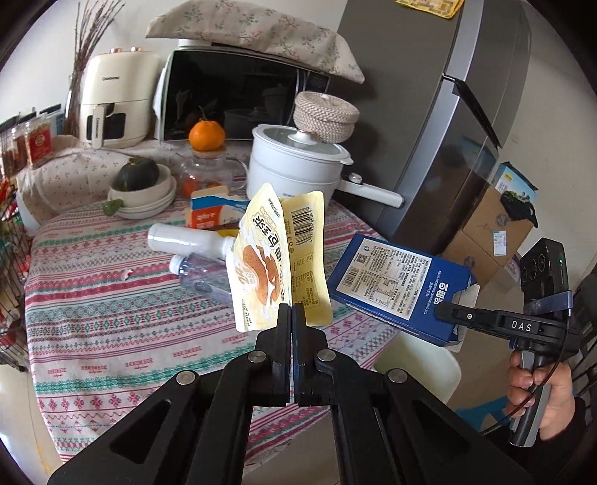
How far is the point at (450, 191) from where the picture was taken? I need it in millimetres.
712 mm.
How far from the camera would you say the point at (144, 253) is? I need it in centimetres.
34.7 cm.
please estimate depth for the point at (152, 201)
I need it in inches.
15.3 in.
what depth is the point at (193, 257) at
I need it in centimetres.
30.5 cm.
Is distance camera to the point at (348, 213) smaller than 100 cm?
Yes.
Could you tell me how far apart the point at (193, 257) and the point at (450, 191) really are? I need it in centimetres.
89.3 cm.
